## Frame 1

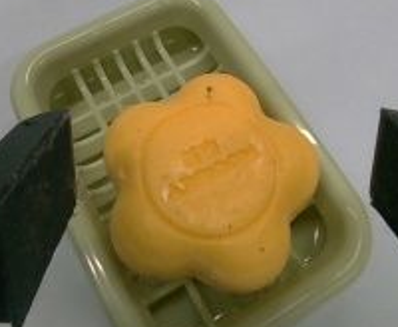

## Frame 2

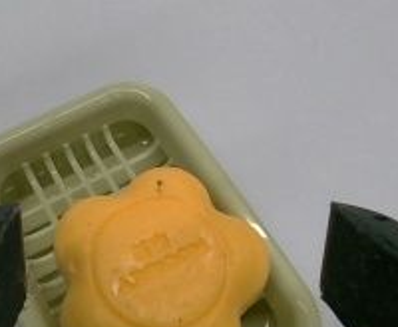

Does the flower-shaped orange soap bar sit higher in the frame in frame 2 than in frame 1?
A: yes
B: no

B

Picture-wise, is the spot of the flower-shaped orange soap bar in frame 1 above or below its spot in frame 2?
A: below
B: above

B

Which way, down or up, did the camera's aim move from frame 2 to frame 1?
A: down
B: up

A

